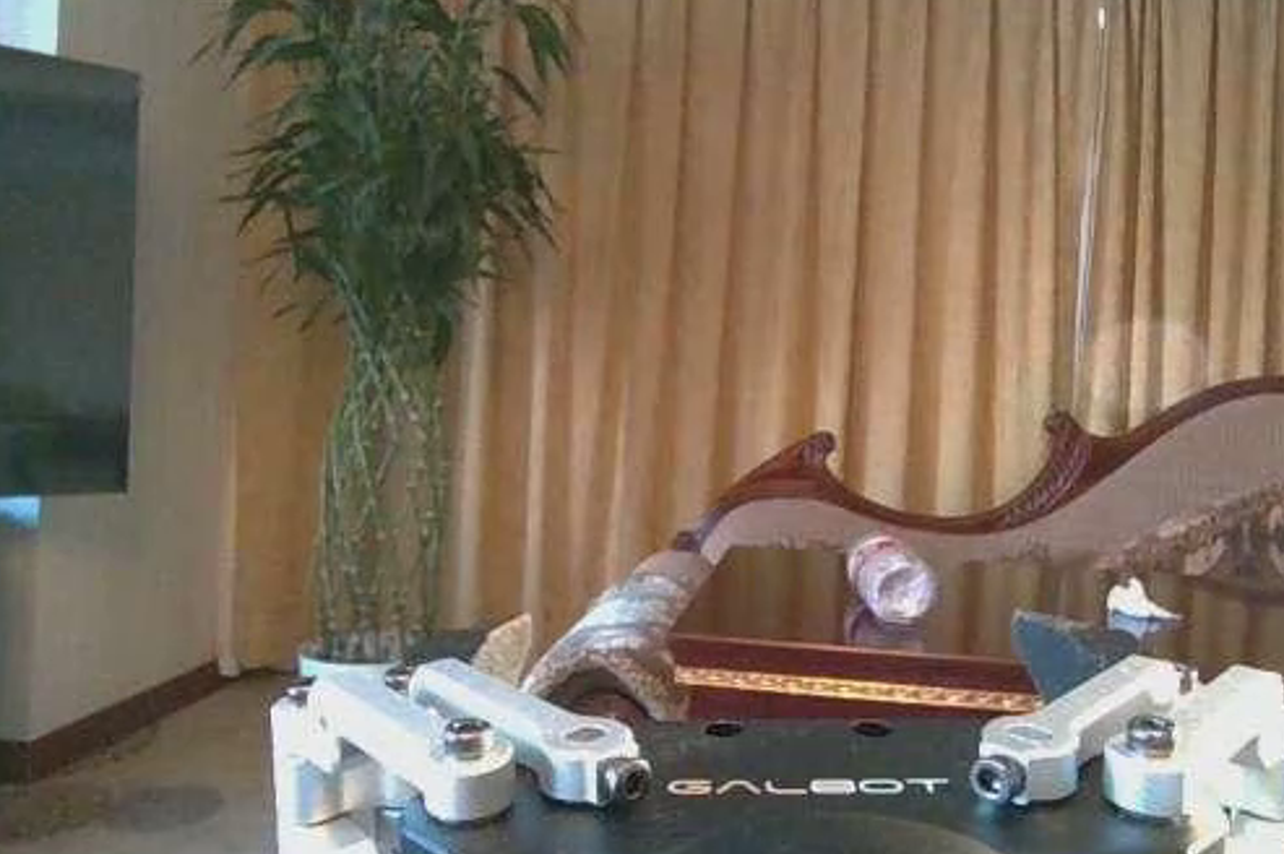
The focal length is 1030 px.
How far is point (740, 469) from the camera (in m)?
2.971
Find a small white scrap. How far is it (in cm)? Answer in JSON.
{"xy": [1126, 602], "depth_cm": 99.9}
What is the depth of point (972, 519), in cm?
239.6
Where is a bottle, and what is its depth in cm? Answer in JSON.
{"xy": [889, 576], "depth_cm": 91.2}
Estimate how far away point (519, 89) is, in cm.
255.2
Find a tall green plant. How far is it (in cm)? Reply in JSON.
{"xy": [391, 173], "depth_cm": 226.2}
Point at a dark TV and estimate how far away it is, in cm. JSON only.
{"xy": [9, 147], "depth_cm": 211.2}
